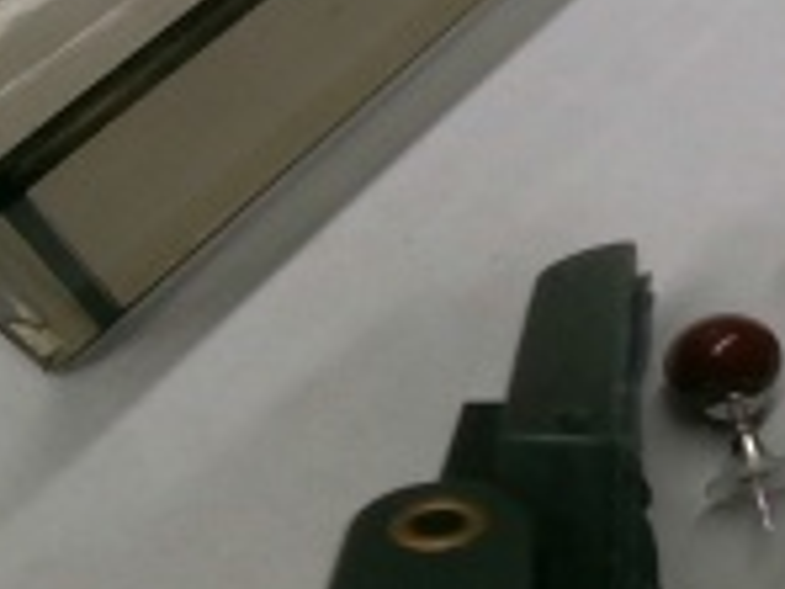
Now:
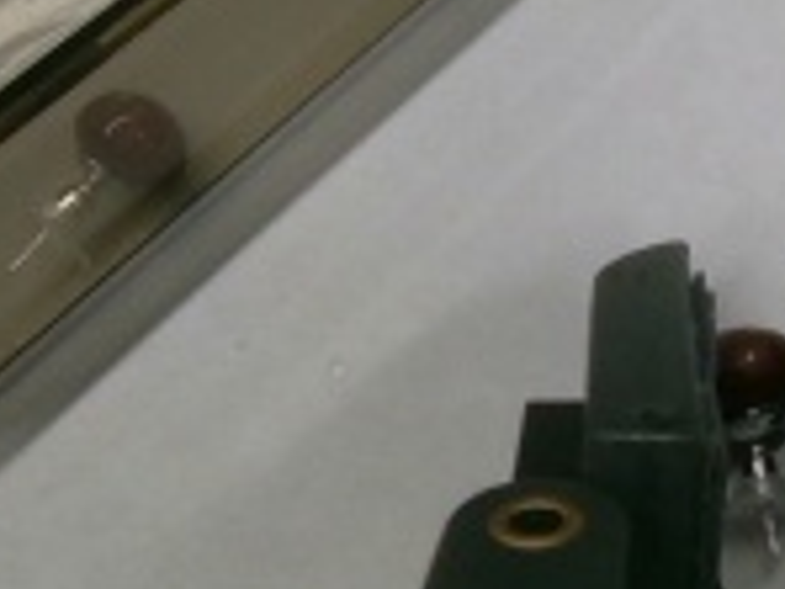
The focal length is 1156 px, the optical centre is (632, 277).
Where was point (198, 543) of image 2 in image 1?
[382, 420]
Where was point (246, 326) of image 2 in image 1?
[410, 225]
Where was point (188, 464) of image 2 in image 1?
[366, 348]
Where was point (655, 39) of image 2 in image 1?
out of view
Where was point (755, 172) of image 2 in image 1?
out of view
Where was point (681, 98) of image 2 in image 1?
out of view
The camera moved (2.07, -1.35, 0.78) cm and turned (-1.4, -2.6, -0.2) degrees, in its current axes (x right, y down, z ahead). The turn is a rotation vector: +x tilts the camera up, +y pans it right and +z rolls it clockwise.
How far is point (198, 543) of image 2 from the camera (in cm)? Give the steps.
In image 1: (382, 420)
Lens distortion: small
Corrected for the turn = (382, 420) rotated by (1.4, 2.6, 0.2) degrees = (437, 390)
Shift in x = 437 - 198 = 239 px
Pixels from centre = 437 - 632 = -195 px
Depth = (focal length * move right - pixels from centre * move ahead) / shift = (1156 * 2.07 - (-195) * 0.78) / 239 = (2392.92 - (-152.1)) / 239 = 2545.02 / 239 = 10.6 cm
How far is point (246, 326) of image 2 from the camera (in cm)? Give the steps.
In image 1: (410, 225)
Lens distortion: small
Corrected for the turn = (410, 225) rotated by (1.4, 2.6, 0.2) degrees = (464, 196)
Shift in x = 464 - 246 = 218 px
Pixels from centre = 464 - 632 = -168 px
Depth = (focal length * move right - pixels from centre * move ahead) / shift = (1156 * 2.07 - (-168) * 0.78) / 218 = (2392.92 - (-131.04)) / 218 = 2523.96 / 218 = 11.6 cm
